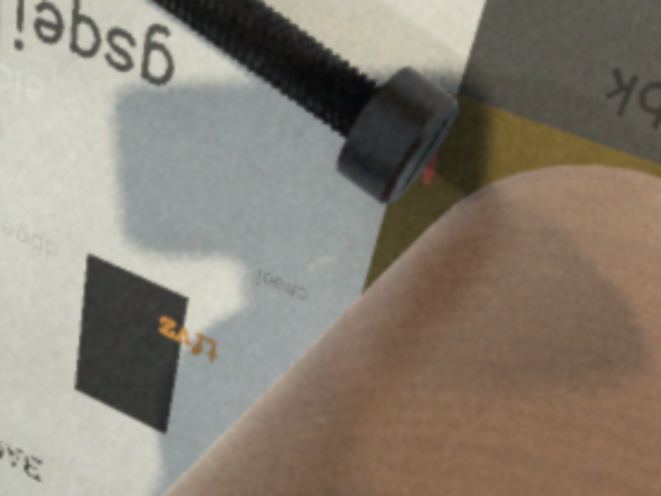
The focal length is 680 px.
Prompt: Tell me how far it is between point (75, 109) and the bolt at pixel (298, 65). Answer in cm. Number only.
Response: 6.9

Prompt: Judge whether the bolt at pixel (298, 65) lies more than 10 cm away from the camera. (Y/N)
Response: Y

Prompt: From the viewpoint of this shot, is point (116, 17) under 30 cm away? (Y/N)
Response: Y

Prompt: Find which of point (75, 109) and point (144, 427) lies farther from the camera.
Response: point (144, 427)

